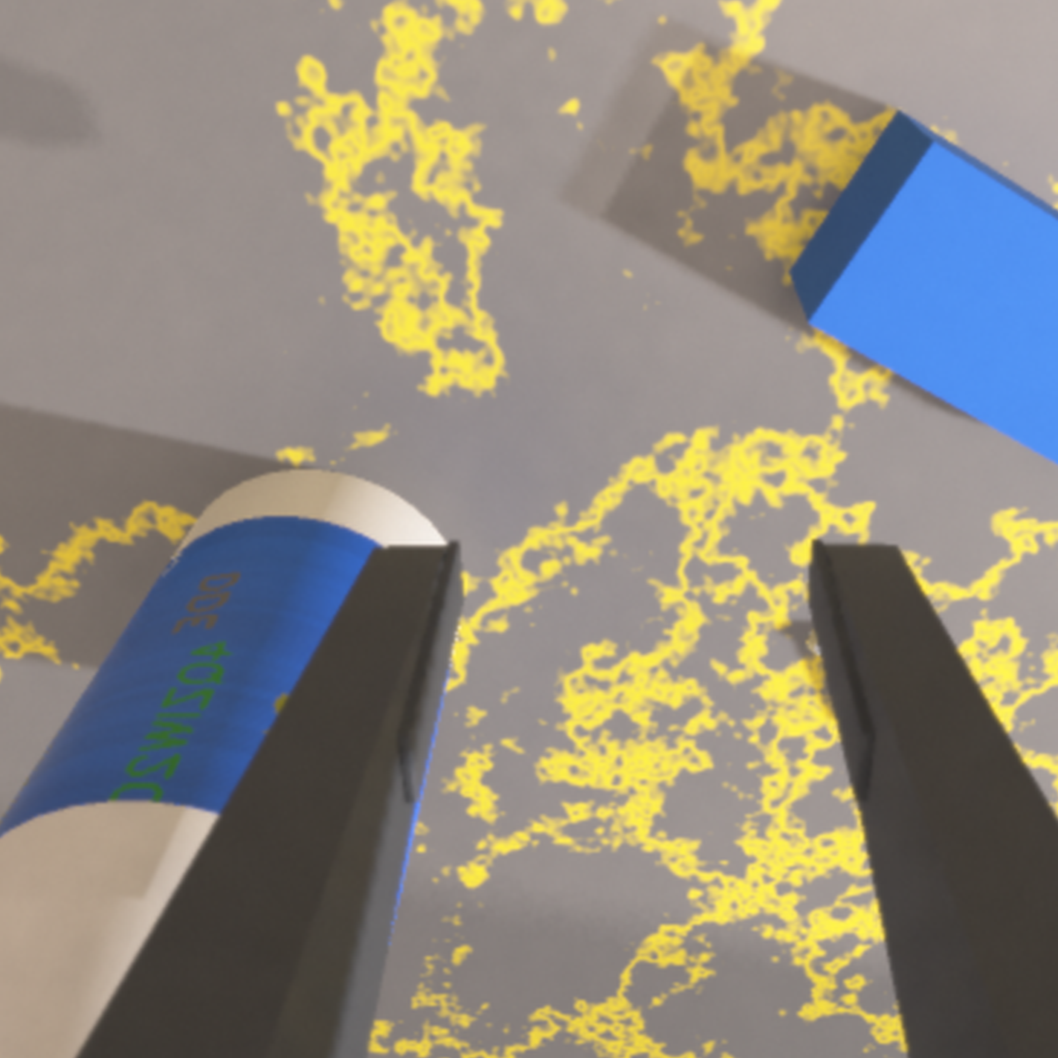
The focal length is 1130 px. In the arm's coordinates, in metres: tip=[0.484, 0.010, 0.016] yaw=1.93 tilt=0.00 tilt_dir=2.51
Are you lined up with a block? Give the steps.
Block: at (1033, 323)
Spot straight below the gripper: (633, 312)
Error right in the picture ≈ 0.054 m
Error up in the picture ≈ 0.005 m
Picture right, in the arm's axes = (cos(yaw), sin(yaw)) = (cos(1.93), sin(1.93)) = (-0.352, 0.936)
Picture up, in the arm's axes = (-sin(yaw), cos(yaw)) = (-0.936, -0.352)
Move = error right × picture right + error up × picture up = 0.054 × (-0.352, 0.936) + 0.005 × (-0.936, -0.352) = (-0.024, 0.049) m
Target = tip + move = (0.484, 0.010) + (-0.024, 0.049) = (0.460, 0.059) m
Distance to move = √((-0.024)² + 0.049²) = 0.055 m
Lined up (within 0.02 m)? 0.055 ≥ 0.02, so no
